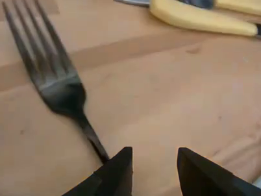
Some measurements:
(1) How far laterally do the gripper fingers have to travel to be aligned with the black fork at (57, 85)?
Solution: left: 5.7 centimetres
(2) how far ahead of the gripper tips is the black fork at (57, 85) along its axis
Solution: 3.8 centimetres
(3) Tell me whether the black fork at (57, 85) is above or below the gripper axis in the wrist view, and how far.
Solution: up: 2.9 centimetres
